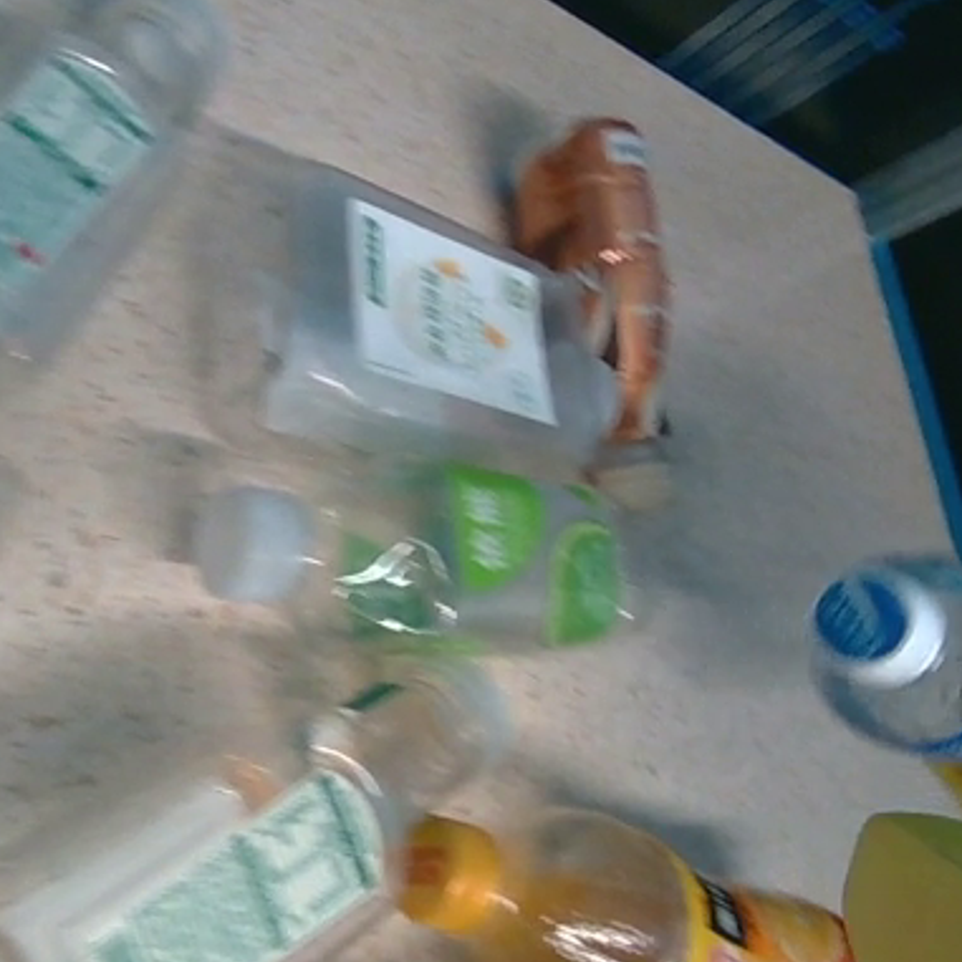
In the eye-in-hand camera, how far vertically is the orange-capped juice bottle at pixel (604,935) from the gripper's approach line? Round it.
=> down: 7 inches
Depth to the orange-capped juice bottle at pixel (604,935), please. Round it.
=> 11 inches
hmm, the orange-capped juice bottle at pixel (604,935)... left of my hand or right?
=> right
